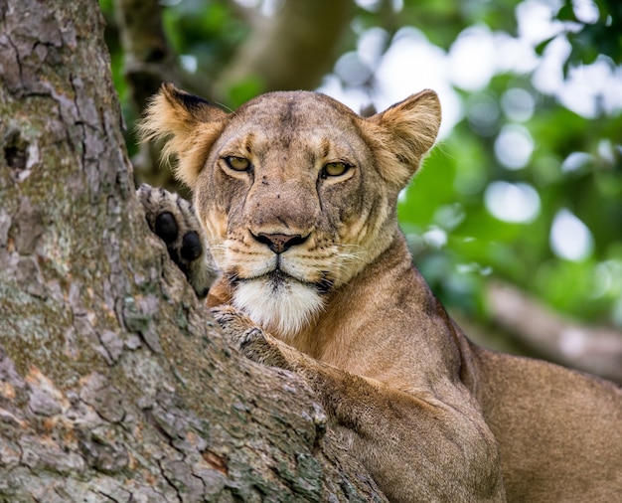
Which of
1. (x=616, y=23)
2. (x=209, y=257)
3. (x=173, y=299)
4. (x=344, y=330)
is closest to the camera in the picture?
(x=173, y=299)

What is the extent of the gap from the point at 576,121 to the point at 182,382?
57.1ft

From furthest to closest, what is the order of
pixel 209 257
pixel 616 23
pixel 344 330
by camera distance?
1. pixel 616 23
2. pixel 344 330
3. pixel 209 257

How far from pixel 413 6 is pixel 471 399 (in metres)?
17.0

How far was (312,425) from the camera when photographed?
871cm

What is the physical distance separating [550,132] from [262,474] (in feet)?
57.1

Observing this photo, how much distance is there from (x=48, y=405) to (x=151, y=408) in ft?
1.48

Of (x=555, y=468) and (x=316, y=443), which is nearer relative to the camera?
(x=316, y=443)

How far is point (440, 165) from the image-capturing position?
24.0 meters

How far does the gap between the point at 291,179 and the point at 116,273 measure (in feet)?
15.2

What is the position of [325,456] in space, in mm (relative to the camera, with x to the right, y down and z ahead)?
(60, 861, 8953)

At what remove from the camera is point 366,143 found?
1363 cm

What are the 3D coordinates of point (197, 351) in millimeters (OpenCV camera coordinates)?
(-439, 386, 8242)

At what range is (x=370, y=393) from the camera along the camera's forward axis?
34.7 ft

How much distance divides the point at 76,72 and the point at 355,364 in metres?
5.03

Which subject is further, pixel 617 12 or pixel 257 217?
pixel 617 12

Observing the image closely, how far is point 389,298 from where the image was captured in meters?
12.7

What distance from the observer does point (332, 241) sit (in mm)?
12211

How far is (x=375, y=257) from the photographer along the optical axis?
13.1 m

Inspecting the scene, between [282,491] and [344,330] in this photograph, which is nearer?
[282,491]

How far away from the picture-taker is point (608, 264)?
39750 millimetres

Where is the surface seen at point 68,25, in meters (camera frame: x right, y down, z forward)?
(-0.82, -0.77, 7.23)

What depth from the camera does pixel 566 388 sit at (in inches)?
593
